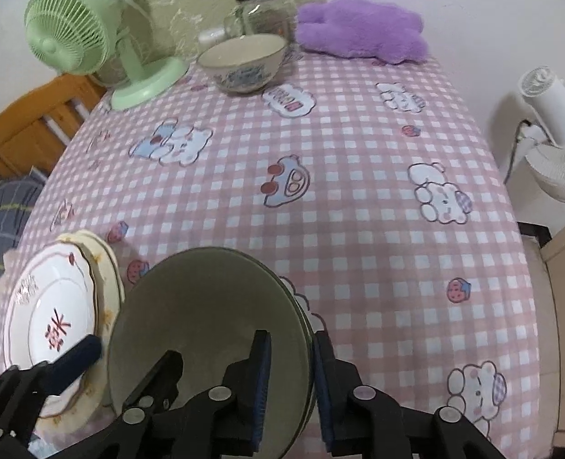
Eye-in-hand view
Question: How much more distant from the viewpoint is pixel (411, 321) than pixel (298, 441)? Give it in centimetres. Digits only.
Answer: 3.5

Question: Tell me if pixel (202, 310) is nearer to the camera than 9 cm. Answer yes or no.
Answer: no

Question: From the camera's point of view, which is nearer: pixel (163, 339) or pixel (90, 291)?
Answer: pixel (163, 339)

